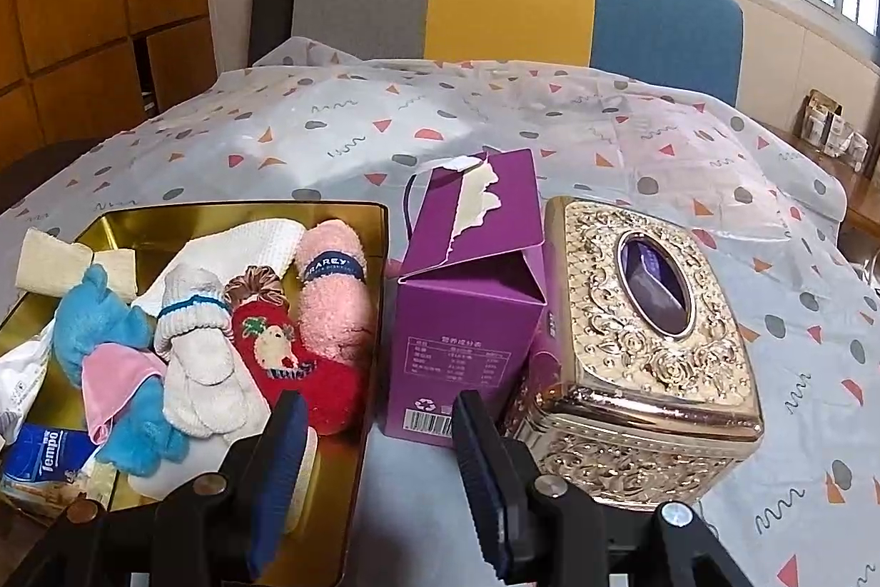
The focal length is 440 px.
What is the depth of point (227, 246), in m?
0.337
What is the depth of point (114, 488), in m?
0.200
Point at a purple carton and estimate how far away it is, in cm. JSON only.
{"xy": [469, 289], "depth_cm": 16.4}
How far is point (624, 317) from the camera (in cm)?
17.0
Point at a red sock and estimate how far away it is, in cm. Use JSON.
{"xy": [267, 340], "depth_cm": 23.2}
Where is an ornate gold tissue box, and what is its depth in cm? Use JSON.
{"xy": [636, 402], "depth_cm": 14.3}
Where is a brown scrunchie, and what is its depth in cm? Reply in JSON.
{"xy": [259, 279], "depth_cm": 28.6}
